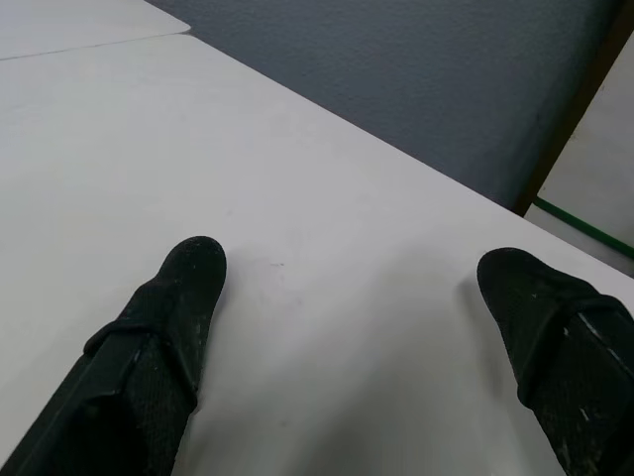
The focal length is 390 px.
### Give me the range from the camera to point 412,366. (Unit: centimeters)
Roughly 10.0 centimeters from the viewpoint.

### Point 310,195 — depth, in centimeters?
The camera is 15.2 centimeters from point 310,195.

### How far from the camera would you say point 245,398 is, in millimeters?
Point 245,398 sits about 90 millimeters away.

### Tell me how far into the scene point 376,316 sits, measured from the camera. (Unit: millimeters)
Close to 111 millimeters.

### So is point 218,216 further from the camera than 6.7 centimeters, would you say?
yes

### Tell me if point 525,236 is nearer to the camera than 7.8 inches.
yes

